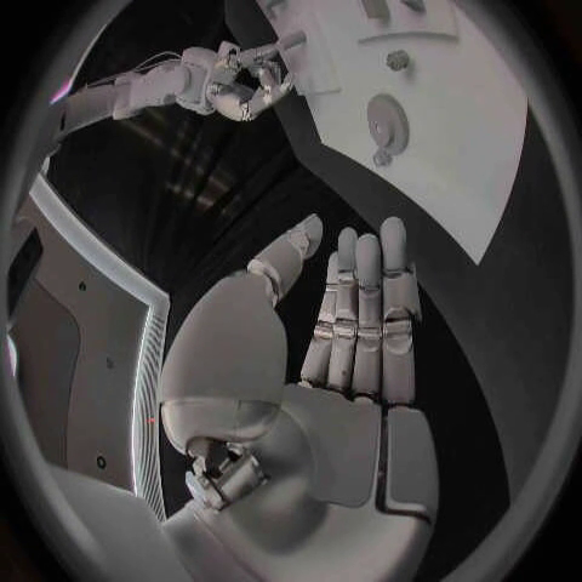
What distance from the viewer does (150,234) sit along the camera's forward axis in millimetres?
932

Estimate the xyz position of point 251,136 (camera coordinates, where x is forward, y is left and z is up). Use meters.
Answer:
(0.780, 0.242, 0.716)

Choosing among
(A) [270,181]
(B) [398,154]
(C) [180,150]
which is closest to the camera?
(B) [398,154]

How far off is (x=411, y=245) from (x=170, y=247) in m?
1.446

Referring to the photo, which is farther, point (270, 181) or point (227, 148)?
point (270, 181)

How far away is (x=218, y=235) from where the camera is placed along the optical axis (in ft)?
3.842

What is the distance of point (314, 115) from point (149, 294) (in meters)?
1.576

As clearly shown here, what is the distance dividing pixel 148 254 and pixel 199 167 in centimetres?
72.4

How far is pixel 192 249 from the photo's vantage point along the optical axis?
1158 millimetres

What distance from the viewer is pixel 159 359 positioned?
1060mm

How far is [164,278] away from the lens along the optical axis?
1226 mm

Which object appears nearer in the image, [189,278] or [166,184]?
[166,184]

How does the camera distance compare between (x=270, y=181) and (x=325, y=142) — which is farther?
(x=270, y=181)

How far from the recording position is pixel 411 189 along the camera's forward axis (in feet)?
0.525

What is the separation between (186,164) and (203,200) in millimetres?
235

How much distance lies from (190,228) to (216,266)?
30.4cm

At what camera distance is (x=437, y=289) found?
20.8 cm

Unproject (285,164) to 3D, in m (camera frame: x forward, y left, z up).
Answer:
(0.959, 0.052, 0.662)

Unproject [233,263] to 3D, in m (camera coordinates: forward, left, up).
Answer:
(1.031, 0.390, 0.146)

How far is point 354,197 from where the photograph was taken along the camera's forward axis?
13.47 inches

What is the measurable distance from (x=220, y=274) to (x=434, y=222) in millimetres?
1126

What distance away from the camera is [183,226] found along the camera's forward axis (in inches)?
39.73

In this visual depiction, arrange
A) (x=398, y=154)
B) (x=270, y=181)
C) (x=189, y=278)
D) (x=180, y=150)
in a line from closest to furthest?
(x=398, y=154)
(x=180, y=150)
(x=270, y=181)
(x=189, y=278)
